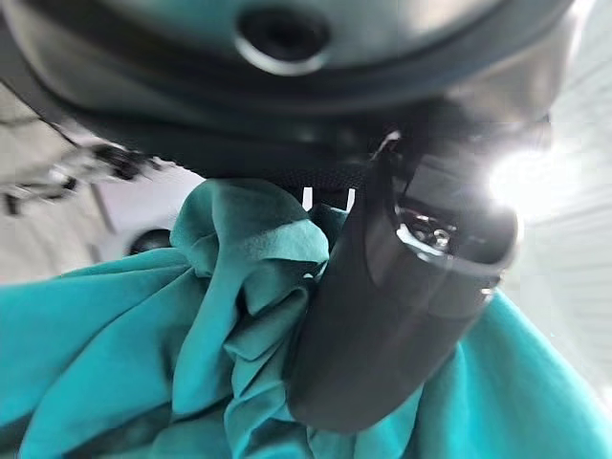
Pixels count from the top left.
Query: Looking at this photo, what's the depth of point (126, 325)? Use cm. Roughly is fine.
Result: 8 cm
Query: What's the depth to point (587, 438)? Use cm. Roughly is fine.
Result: 8 cm
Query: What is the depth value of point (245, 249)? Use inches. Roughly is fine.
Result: 3 in
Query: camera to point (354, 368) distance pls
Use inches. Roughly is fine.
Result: 3 in
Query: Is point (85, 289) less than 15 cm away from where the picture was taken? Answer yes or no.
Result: yes
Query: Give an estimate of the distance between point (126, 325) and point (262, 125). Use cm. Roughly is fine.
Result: 7 cm
